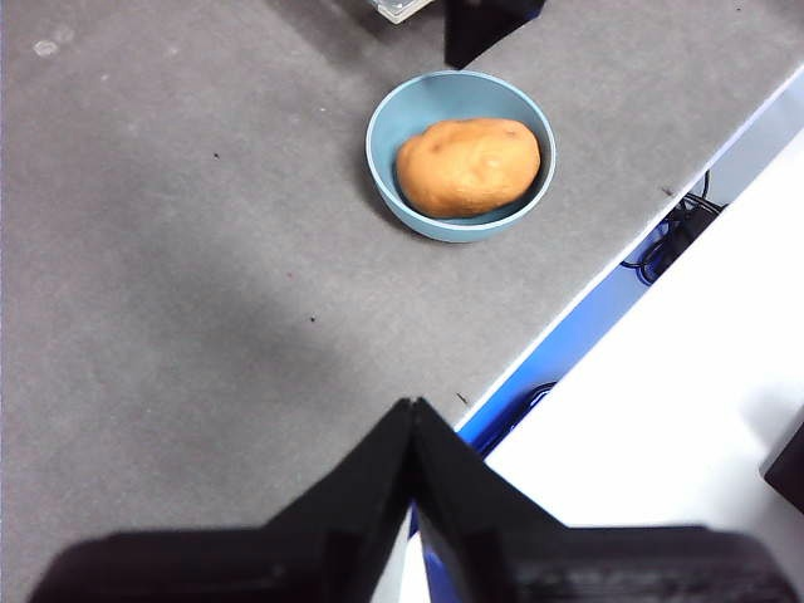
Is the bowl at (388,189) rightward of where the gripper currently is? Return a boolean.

False

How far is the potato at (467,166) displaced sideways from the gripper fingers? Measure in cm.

right by 3.4

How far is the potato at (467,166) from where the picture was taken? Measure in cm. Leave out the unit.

35.1

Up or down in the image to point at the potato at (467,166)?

up

